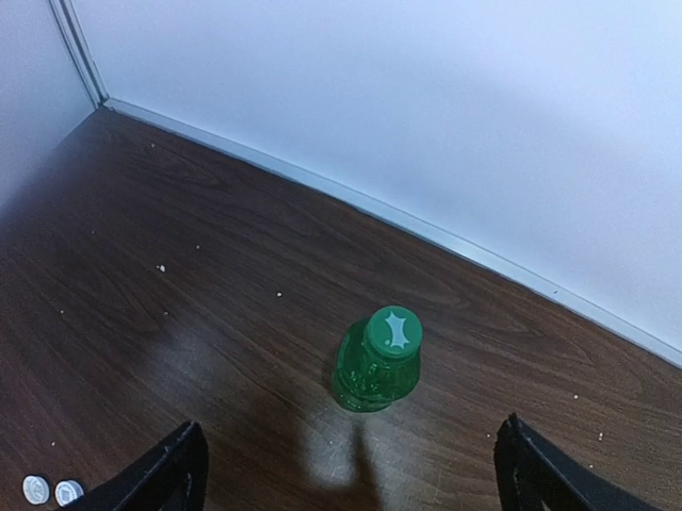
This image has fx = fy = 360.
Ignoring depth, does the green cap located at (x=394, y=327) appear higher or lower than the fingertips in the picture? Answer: higher
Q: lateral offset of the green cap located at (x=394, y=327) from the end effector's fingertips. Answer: 23 mm right
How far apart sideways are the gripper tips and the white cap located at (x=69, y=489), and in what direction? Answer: 270 mm left
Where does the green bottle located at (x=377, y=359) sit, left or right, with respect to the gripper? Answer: right
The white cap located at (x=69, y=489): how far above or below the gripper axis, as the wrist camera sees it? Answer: 213 mm down
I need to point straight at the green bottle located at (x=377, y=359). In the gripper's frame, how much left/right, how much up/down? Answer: 15 mm right, then 39 mm down
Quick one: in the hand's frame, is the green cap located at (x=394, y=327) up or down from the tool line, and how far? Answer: 22 mm down
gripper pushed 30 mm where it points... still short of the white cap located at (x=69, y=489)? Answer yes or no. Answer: yes
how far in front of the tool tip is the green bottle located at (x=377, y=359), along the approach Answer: 85 mm
